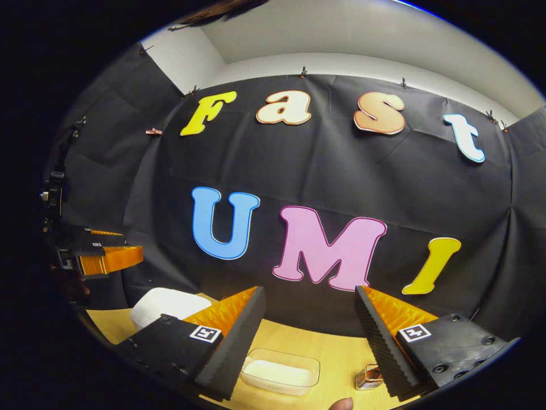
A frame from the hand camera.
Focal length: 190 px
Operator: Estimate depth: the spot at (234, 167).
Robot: Close to 72.6 cm.
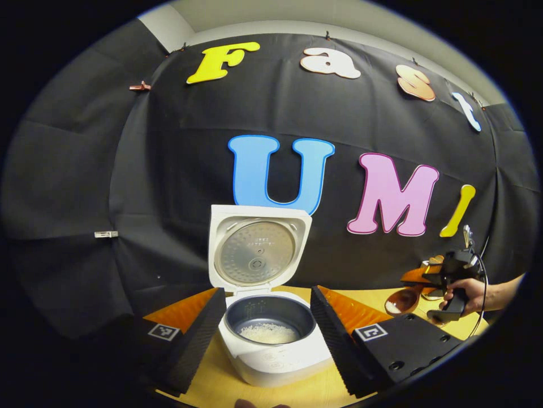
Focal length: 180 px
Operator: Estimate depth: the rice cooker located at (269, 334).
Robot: Close to 35.2 cm.
